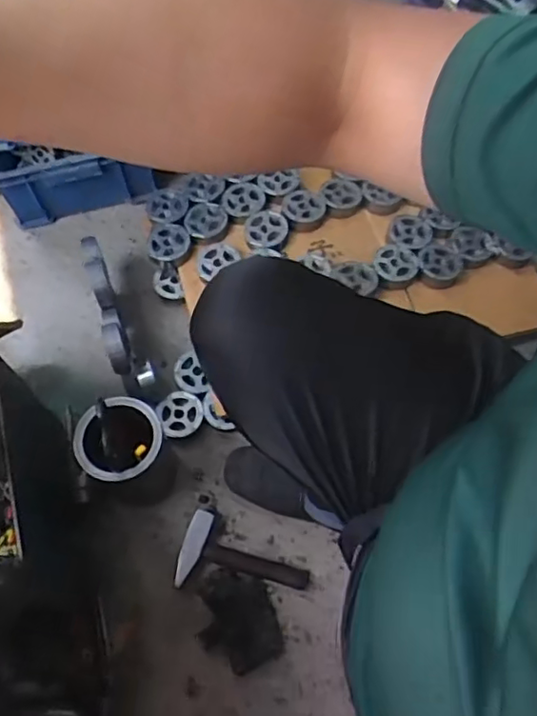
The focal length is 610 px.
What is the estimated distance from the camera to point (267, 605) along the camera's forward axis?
2.916ft

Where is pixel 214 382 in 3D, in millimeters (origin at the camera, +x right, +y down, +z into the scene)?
(-52, 24, 585)

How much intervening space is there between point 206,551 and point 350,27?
774mm

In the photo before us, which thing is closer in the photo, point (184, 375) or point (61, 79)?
point (61, 79)

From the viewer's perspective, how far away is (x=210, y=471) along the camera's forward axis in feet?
3.218

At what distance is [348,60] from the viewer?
32.9 cm

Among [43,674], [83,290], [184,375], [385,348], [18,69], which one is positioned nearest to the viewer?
[18,69]

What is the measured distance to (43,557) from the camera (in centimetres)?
87.6

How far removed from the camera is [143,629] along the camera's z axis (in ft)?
2.822

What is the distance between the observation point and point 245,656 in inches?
33.84

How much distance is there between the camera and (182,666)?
2.764ft

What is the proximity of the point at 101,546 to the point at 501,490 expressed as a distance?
72.2cm

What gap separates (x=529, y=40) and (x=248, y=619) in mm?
805

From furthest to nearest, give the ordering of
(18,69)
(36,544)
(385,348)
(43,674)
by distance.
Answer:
(36,544)
(43,674)
(385,348)
(18,69)

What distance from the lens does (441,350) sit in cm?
58.8

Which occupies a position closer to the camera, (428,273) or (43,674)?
(43,674)

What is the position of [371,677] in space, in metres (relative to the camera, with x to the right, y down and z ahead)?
(0.080, 0.248, 0.466)

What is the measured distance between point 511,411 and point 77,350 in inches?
35.87

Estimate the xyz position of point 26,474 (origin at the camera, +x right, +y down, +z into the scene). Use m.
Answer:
(-0.362, 0.175, 0.905)

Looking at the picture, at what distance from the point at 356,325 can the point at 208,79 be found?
11.90 inches

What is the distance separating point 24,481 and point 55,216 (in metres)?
0.553

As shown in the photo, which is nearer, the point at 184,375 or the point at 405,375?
the point at 405,375

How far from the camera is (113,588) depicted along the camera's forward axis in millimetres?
885
